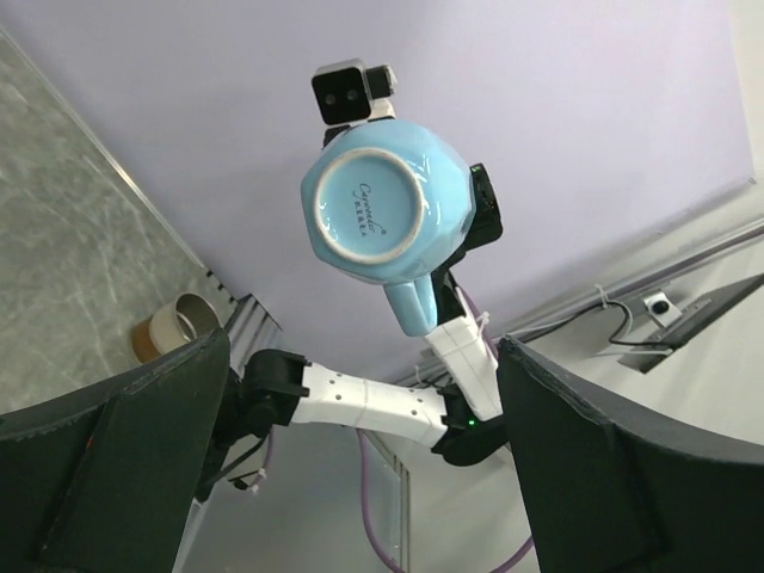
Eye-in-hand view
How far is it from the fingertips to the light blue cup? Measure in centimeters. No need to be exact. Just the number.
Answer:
7
